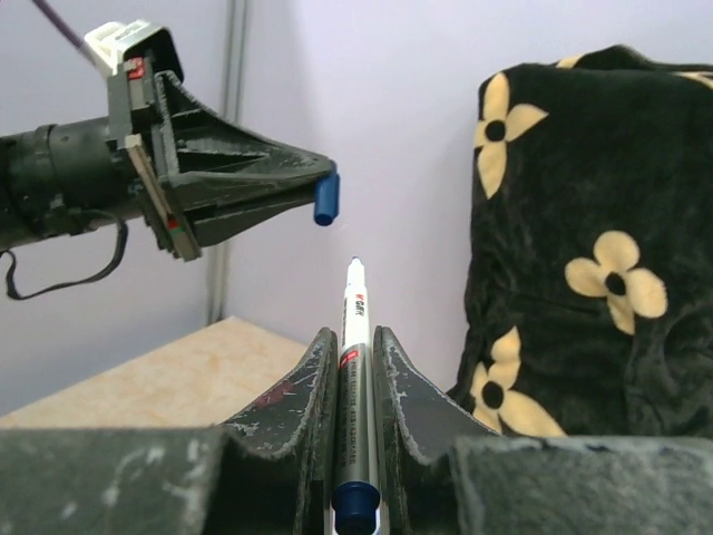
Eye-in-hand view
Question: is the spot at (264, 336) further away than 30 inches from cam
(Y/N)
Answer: Y

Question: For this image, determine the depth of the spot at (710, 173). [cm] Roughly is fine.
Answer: 46

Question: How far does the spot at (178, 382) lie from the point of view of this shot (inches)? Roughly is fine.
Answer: 30

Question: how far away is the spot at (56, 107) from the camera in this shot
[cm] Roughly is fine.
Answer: 64

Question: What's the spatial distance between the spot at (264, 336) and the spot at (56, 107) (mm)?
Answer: 517

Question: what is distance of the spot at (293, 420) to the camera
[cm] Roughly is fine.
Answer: 8

